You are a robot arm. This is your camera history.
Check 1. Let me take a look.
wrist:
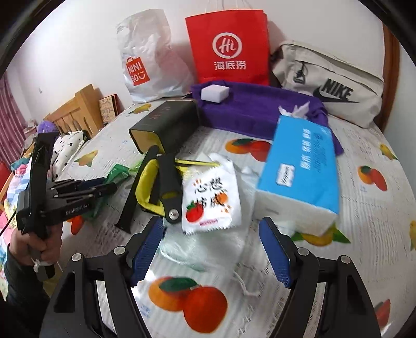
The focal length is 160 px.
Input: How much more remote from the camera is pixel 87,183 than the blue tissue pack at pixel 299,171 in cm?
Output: 6.8 centimeters
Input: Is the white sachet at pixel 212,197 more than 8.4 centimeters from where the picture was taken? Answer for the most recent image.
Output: Yes
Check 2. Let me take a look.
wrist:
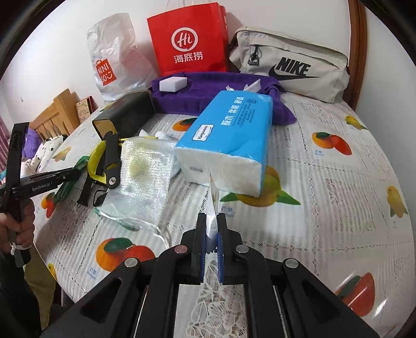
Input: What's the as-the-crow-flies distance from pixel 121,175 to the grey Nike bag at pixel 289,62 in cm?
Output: 44.4 centimeters
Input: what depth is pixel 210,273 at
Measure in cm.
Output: 12.2 centimeters
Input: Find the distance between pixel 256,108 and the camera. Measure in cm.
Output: 18.0 centimeters
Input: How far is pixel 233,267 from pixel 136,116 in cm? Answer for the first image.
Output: 47.1 centimeters
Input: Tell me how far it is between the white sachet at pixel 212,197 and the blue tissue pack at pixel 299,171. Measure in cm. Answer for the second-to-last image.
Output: 8.9 centimeters
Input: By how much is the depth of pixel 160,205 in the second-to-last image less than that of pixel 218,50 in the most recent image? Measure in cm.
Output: 19.0 centimeters
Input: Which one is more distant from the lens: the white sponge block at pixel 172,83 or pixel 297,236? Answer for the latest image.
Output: The white sponge block at pixel 172,83
